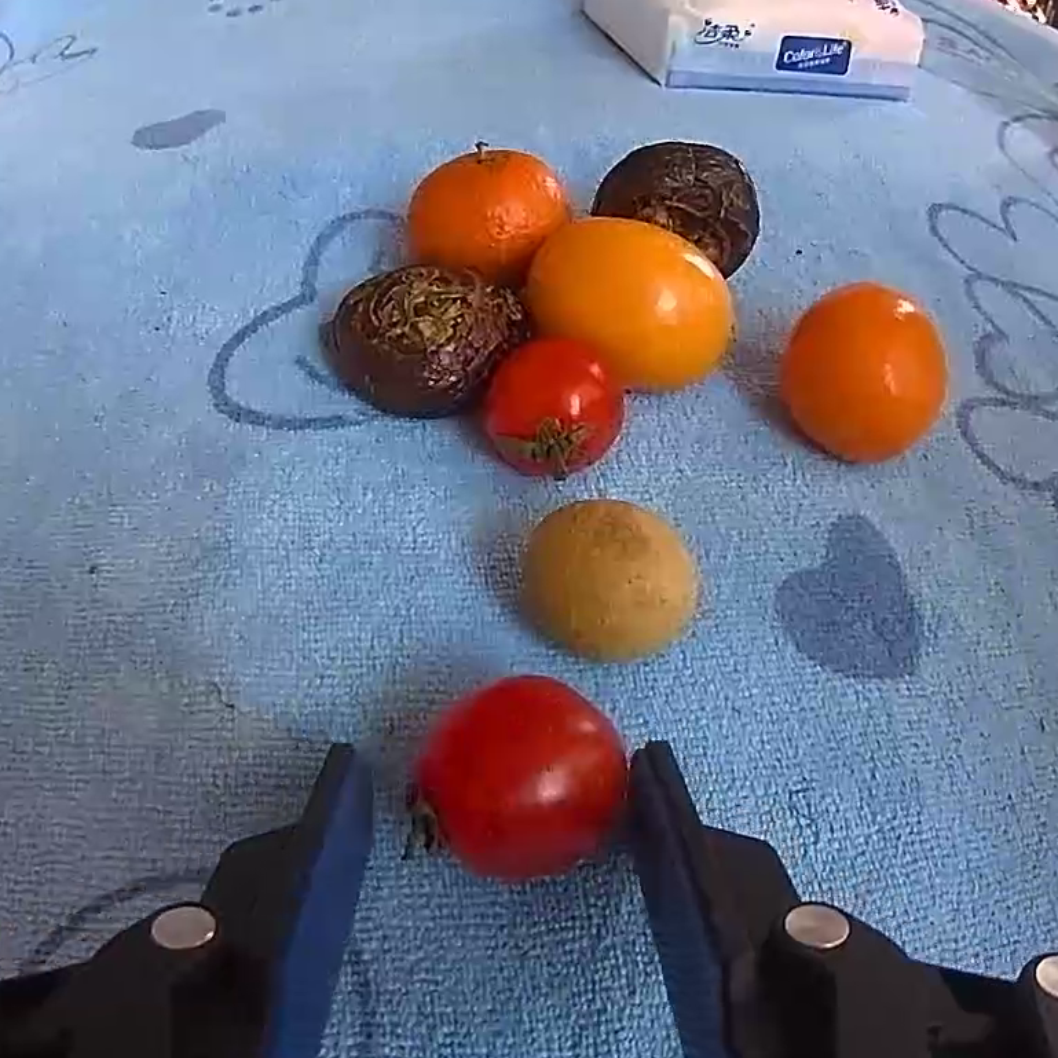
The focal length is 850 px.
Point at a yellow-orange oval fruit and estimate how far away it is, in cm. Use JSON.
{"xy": [629, 300], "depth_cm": 16.1}
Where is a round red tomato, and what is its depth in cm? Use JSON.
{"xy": [523, 795], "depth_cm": 10.6}
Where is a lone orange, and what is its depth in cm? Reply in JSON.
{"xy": [863, 369], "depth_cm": 15.7}
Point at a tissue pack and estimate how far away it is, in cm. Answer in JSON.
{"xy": [750, 8], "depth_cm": 25.9}
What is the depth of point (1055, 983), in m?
0.06
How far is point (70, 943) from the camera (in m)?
0.11
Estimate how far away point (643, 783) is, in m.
0.11
